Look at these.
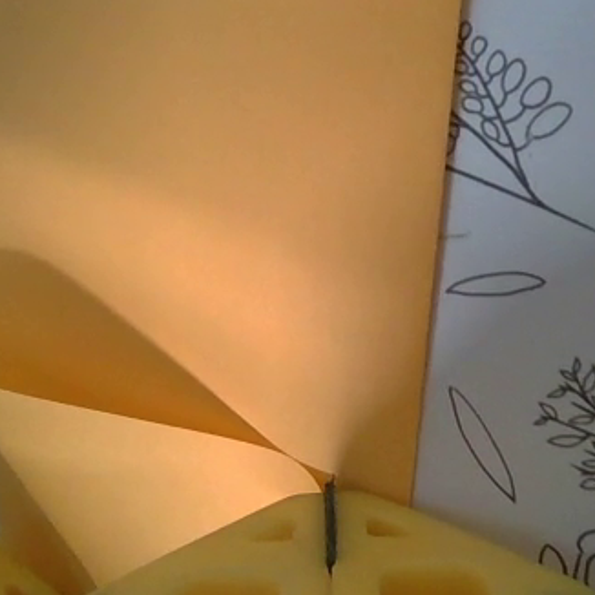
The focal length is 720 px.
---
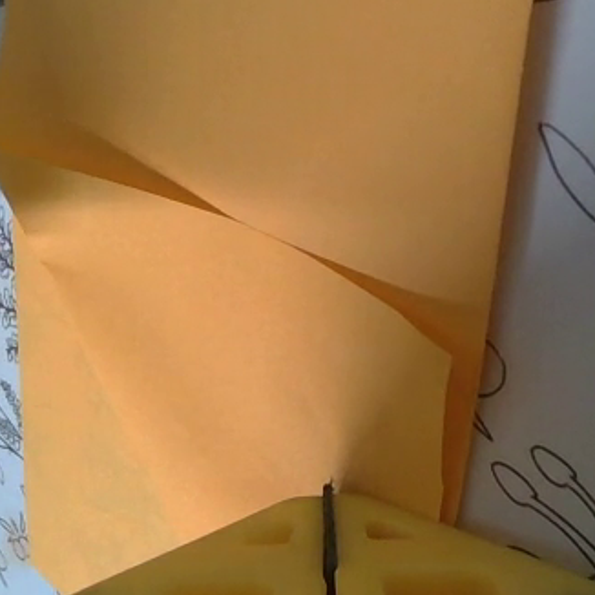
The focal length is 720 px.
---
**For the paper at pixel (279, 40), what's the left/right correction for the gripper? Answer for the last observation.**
left 0.006 meters

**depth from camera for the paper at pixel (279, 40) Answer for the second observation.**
roughly 0.084 meters

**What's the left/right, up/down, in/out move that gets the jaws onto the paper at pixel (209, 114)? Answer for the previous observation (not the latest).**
left 0.016 meters / up 0.049 meters / forward 0.024 meters

